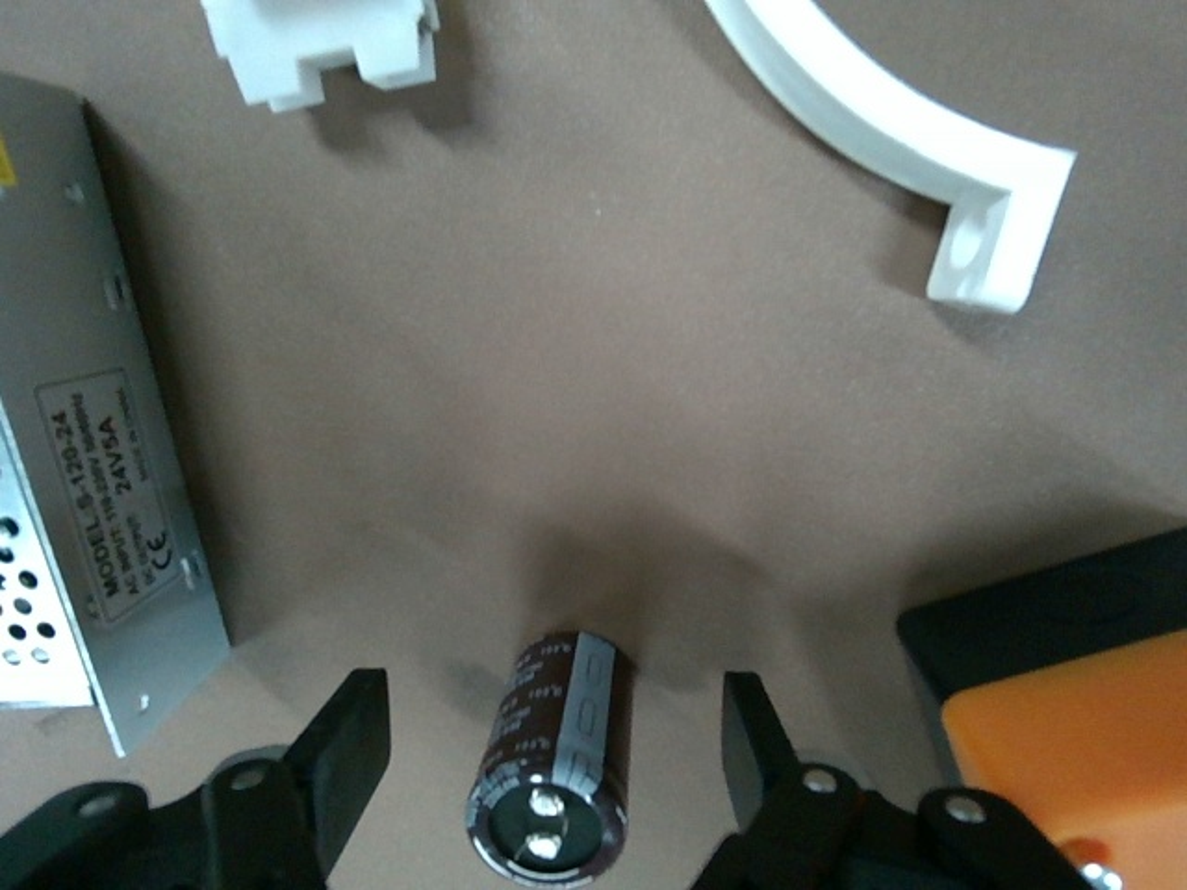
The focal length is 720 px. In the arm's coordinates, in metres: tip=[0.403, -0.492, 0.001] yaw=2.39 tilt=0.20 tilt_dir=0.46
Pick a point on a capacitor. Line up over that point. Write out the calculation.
Capacitor: pixel (549, 751)
Where the gripper would land: (554, 724)
Error right in the image ≈ 0.004 m
Error up in the image ≈ 0.019 m (measured in the arm's xy plane; from this camera angle, the point appears below the landing spot)
Image right, in the arm's axes = (cos(yaw), sin(yaw)) = (cos(2.39), sin(2.39)) = (-0.731, 0.683)
Image up, in the arm's axes = (-sin(yaw), cos(yaw)) = (-0.683, -0.731)
Move = error right × image right + error up × image up = 0.004 × (-0.731, 0.683) + 0.019 × (-0.683, -0.731) = (-0.016, -0.011) m
Target = tip + move = (0.403, -0.492) + (-0.016, -0.011) = (0.387, -0.503) m
Distance to move = √((-0.016)² + (-0.011)²) = 0.019 m
Lined up before the move (within 0.02 m)? 0.019 < 0.02, so yes
